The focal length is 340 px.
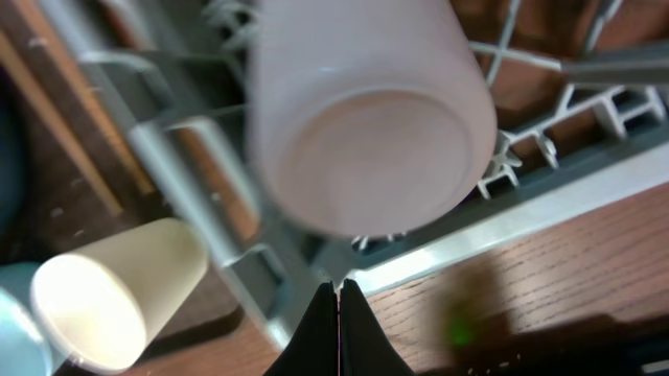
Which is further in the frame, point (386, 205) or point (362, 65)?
point (386, 205)

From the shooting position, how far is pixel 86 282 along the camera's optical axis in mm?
184

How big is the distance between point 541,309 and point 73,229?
14.58 inches

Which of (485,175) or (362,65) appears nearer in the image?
(362,65)

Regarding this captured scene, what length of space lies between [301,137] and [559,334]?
0.229m

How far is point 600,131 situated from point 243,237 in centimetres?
18.4

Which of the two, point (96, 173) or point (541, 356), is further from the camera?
point (96, 173)

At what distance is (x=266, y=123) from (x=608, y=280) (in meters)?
0.224

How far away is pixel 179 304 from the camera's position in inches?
9.01

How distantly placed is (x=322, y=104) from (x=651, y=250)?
0.217m

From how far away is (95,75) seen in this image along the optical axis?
12.8 cm

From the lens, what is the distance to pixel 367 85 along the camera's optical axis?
0.248ft

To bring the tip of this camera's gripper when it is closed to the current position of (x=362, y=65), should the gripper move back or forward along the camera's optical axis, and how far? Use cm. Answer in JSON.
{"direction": "back", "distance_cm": 1.9}

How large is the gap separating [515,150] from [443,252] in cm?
6.7

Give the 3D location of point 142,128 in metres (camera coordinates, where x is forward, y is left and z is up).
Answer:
(0.130, 0.073, 0.022)

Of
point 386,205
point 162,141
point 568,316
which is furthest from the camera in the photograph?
point 568,316

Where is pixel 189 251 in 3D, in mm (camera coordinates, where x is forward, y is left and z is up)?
(246, 103, -47)

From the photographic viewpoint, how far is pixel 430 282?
0.745 feet

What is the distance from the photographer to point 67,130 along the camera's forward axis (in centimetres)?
26.2

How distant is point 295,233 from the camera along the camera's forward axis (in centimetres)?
17.9

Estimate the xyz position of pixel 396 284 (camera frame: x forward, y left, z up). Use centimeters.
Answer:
(20.3, -3.9, -5.9)

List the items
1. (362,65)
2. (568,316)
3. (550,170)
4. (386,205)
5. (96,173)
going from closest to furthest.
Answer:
(362,65), (386,205), (550,170), (568,316), (96,173)

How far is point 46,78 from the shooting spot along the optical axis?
253mm

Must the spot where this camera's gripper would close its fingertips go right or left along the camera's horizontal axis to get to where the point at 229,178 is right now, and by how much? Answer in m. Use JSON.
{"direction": "left", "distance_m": 0.049}

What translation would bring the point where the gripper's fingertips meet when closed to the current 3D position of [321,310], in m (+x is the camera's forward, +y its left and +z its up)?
(-0.020, 0.002, 0.007)

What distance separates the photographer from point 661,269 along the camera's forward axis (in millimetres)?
189

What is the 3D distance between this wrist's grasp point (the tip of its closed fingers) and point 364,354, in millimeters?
38
